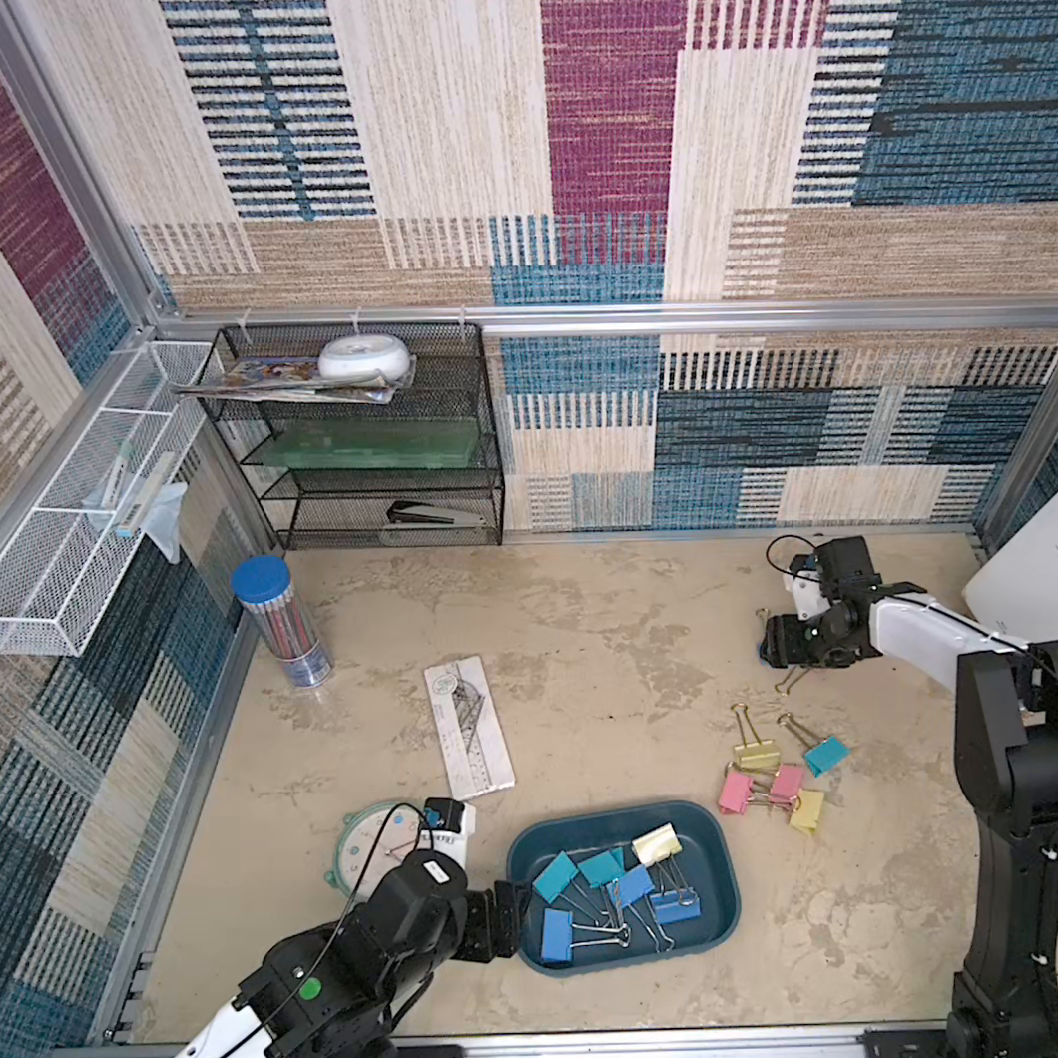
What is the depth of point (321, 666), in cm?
104.3
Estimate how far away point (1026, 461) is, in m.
1.14
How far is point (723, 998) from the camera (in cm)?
80.2
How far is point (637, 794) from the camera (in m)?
0.95
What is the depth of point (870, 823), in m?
0.92
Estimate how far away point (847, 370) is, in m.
1.05
